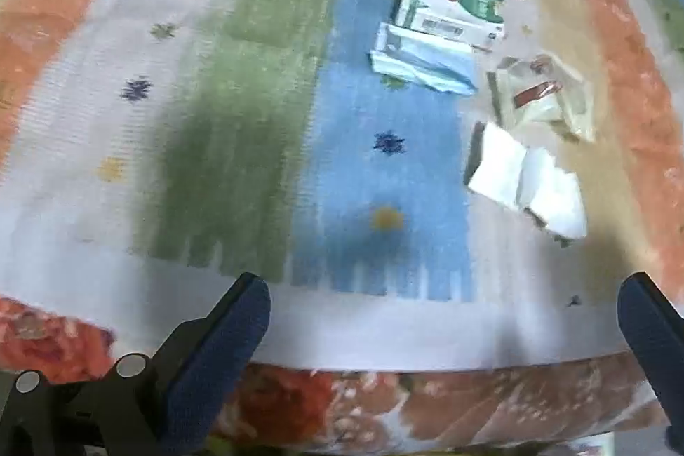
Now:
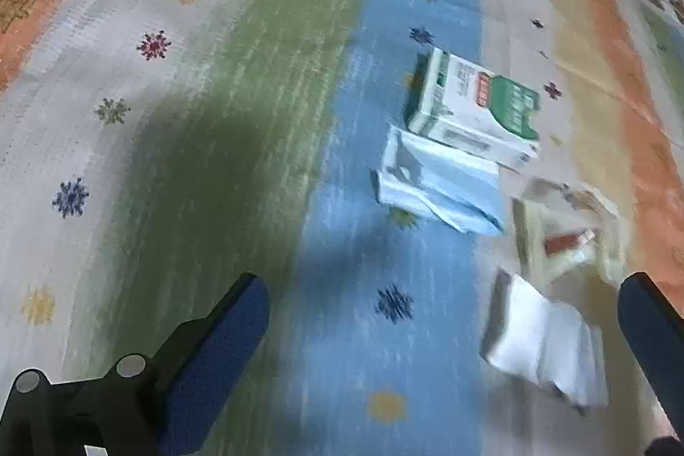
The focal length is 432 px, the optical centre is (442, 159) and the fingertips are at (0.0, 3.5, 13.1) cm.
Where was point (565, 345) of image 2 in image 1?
[539, 180]
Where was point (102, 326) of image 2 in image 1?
[163, 171]
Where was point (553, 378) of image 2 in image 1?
[531, 206]
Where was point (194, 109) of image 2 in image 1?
[227, 21]
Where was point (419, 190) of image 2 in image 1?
[405, 63]
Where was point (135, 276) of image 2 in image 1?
[190, 132]
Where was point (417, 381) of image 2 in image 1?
[411, 199]
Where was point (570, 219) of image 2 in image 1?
[535, 80]
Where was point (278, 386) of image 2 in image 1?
[299, 203]
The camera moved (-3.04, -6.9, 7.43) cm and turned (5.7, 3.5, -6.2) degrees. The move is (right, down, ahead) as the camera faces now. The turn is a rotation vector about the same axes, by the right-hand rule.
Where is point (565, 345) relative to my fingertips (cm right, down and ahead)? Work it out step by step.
Match in image 1: (539, 180)
Lens distortion: too large to triangulate
Estimated depth ≈ 26.7 cm
Right of the camera ≈ 8.3 cm
Down from the camera ≈ 12.7 cm
Offset = (right, down, depth) - fingertips = (8.3, 12.7, 26.7) - (0.0, 3.5, 13.1) = (8.3, 9.2, 13.6) cm
Between the fingers? no
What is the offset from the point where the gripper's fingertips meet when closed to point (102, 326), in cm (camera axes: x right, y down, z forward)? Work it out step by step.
Match in image 1: (163, 171)
Lens distortion: too large to triangulate
Estimated depth ≈ 14.4 cm
Right of the camera ≈ -16.0 cm
Down from the camera ≈ 7.8 cm
Offset = (right, down, depth) - fingertips = (-16.0, 7.8, 14.4) - (0.0, 3.5, 13.1) = (-16.0, 4.3, 1.3) cm
Between the fingers? no
